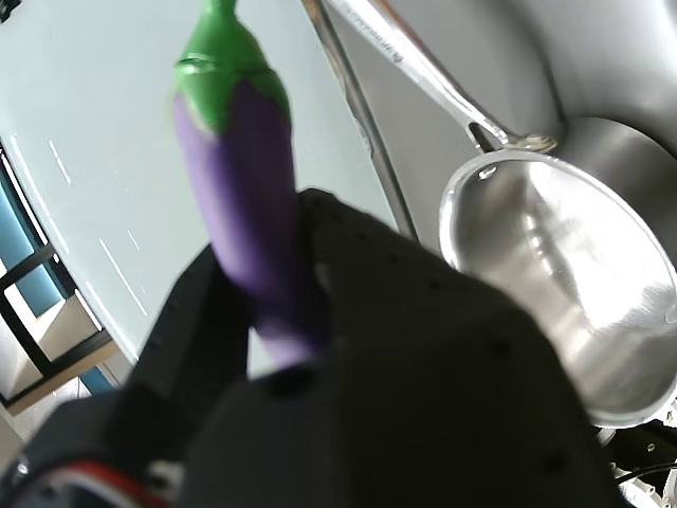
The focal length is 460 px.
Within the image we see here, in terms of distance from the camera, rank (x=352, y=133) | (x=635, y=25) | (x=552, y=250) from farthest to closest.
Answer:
(x=352, y=133), (x=552, y=250), (x=635, y=25)

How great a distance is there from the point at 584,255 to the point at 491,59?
0.18 meters

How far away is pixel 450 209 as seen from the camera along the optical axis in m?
0.32

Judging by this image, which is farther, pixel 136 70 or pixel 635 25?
pixel 136 70

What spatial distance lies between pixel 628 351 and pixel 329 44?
1.460ft

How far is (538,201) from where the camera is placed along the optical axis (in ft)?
1.14

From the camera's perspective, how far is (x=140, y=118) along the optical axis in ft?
1.45

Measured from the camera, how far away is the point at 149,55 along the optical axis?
16.43 inches

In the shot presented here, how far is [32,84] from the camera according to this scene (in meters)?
0.41

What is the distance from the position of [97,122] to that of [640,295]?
562mm

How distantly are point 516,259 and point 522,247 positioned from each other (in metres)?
0.01

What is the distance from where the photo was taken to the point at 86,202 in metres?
0.47

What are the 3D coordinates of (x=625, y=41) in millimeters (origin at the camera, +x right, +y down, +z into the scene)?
(182, -131, 197)

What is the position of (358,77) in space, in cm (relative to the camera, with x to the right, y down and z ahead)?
(3.4, -20.3, 48.7)

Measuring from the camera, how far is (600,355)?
0.32m

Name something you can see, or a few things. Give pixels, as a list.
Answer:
- pan (498, 185)
- brinjal (240, 202)

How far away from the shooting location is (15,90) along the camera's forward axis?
406 millimetres

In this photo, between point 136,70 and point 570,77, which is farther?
point 136,70
